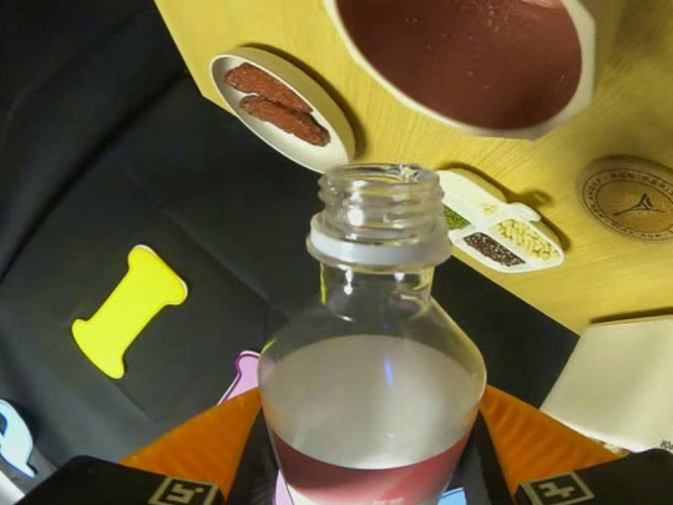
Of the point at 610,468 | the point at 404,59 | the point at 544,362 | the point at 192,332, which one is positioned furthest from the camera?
the point at 192,332

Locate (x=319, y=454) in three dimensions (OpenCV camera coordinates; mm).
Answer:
(-6, 61, 95)

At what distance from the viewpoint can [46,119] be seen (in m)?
0.703

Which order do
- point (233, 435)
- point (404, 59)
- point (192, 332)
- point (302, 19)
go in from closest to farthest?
point (233, 435)
point (404, 59)
point (302, 19)
point (192, 332)

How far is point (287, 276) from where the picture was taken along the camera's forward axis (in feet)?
2.339

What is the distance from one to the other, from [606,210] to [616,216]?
0.42 inches

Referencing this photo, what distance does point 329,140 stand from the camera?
1.515 feet

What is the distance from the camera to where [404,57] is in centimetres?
13.4

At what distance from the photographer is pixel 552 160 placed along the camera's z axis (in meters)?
0.270

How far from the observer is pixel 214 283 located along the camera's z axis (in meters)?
0.728

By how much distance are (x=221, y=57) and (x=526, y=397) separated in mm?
741

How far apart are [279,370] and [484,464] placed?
6.0 centimetres

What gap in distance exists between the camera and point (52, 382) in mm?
744

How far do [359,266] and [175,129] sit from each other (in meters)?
0.878

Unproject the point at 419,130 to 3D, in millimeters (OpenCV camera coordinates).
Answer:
(76, -129, 356)

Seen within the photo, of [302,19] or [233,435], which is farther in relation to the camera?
[302,19]

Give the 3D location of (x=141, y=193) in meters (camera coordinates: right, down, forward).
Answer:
(-0.420, -0.134, 0.796)

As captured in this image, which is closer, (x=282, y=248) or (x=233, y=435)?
(x=233, y=435)

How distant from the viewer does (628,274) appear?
1.104 feet

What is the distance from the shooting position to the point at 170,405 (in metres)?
0.695

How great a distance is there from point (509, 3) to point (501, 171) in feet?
0.688

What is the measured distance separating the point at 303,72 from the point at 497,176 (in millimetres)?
222

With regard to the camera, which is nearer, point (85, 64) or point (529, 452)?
point (529, 452)
